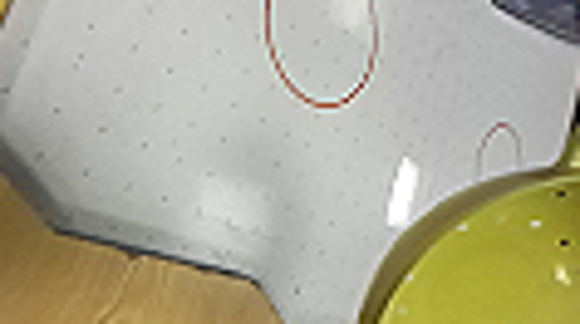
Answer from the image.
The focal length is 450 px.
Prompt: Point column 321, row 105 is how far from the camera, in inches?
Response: 13.9 inches

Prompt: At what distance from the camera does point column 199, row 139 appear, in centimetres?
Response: 28.4 centimetres

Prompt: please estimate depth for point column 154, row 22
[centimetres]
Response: 26.2 centimetres

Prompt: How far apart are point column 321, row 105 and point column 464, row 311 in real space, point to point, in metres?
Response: 0.205 metres

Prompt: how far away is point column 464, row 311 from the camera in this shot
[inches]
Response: 7.3 inches

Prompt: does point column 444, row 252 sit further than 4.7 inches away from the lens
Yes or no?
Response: yes

